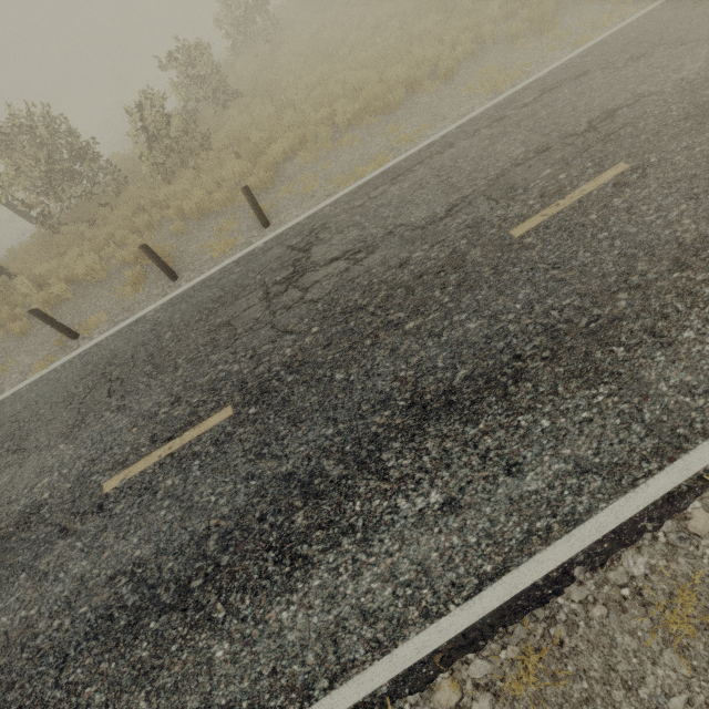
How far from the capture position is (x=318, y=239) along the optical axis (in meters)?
7.07

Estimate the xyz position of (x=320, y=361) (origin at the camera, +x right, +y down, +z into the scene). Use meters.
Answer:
(-0.52, 0.11, 5.41)

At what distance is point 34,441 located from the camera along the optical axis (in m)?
6.31

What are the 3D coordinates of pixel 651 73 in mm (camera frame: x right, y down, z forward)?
(5680, -5363, 6770)

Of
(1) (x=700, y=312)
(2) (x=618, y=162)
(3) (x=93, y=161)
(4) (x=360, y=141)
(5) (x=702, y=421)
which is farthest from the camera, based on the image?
(3) (x=93, y=161)

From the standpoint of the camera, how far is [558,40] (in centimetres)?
881

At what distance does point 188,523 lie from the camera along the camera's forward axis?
466 cm

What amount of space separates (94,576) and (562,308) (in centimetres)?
713

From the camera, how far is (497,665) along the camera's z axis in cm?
332

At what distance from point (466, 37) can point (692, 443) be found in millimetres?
11265

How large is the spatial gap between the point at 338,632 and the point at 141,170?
13604 millimetres

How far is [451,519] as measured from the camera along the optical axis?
12.8ft

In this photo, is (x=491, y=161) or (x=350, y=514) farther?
(x=491, y=161)

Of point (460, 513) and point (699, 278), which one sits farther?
point (699, 278)

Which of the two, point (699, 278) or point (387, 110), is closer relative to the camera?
point (699, 278)

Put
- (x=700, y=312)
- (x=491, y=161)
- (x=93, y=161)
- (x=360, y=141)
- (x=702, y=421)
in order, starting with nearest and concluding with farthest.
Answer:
(x=702, y=421) < (x=700, y=312) < (x=491, y=161) < (x=360, y=141) < (x=93, y=161)

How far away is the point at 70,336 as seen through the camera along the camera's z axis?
7.90 meters

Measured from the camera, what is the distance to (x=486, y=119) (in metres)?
7.66

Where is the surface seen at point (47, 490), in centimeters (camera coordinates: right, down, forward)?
(-487, 215, 562)

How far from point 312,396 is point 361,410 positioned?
2.58 ft

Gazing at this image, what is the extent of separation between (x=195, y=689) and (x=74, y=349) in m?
7.03

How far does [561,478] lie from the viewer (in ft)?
12.5

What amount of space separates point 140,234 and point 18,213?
6.33m
